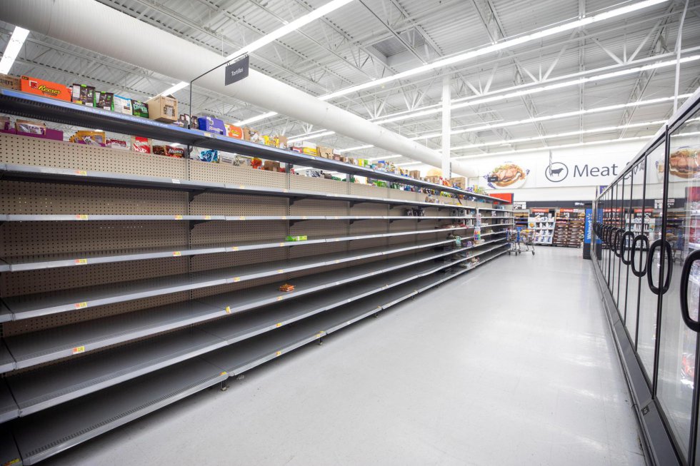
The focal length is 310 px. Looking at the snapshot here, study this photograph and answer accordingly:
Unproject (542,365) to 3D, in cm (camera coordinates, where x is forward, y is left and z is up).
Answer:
(312, -194, -134)

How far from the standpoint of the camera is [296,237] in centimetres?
349

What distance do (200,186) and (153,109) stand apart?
0.62 m

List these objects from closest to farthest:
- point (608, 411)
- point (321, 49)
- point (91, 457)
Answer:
point (91, 457) → point (608, 411) → point (321, 49)

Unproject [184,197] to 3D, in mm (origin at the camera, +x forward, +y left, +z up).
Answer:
(2893, 1545, 334)

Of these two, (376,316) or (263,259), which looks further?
(376,316)

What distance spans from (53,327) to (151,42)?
381 centimetres

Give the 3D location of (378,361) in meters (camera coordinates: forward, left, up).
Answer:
(3.15, -0.29, -1.31)

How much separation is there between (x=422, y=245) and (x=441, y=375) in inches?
126

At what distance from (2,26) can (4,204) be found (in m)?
7.44

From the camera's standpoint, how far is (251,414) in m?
2.30

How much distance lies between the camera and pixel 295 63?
8.19 metres

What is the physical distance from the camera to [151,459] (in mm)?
1865

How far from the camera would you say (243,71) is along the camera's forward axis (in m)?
2.69

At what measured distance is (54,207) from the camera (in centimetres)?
220

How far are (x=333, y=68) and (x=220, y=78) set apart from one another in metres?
4.69

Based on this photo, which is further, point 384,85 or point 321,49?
point 384,85

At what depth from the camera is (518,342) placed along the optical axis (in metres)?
3.67

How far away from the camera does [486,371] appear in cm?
298

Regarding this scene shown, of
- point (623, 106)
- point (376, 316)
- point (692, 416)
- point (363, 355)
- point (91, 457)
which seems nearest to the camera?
point (692, 416)

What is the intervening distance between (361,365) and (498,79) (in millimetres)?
9959

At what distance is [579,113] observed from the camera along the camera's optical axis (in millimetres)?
9945

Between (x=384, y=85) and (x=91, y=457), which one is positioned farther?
(x=384, y=85)
